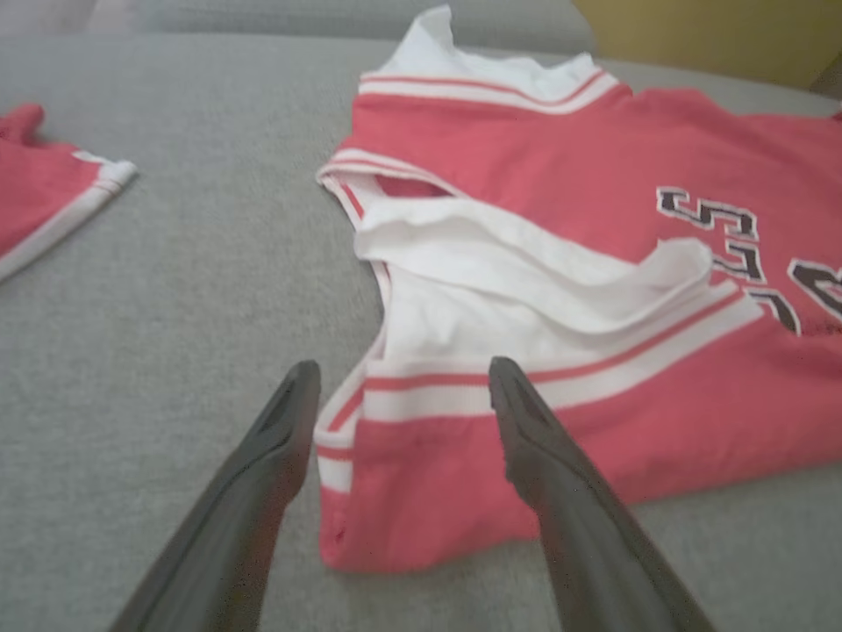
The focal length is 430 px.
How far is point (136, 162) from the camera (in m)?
0.185
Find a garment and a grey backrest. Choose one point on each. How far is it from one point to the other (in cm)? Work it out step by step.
Garment: pixel (696, 255), depth ≈ 13.9 cm
Grey backrest: pixel (517, 25), depth ≈ 48.5 cm
Gap across the image ≈ 33.5 cm
Depth gap = 48.5 − 13.9 = 34.6 cm
Total distance = √(gap across the image² + depth gap²) = √(33.5² + 34.6²) = 48.2 cm
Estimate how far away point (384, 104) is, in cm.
22.0
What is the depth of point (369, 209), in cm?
16.7
